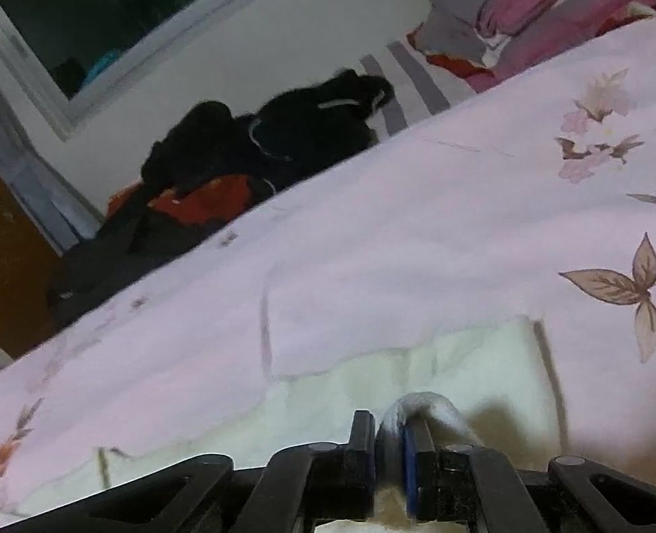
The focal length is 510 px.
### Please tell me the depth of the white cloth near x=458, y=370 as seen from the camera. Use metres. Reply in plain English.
About 0.215 m.

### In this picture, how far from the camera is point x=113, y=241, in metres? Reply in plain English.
Roughly 1.168 m from the viewpoint.

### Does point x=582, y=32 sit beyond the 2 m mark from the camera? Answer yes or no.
No.

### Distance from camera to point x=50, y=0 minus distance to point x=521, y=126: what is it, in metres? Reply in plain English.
by 1.224 m

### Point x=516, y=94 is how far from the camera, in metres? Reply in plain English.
Somewhere near 0.357 m.

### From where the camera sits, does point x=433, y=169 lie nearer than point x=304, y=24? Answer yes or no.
Yes.

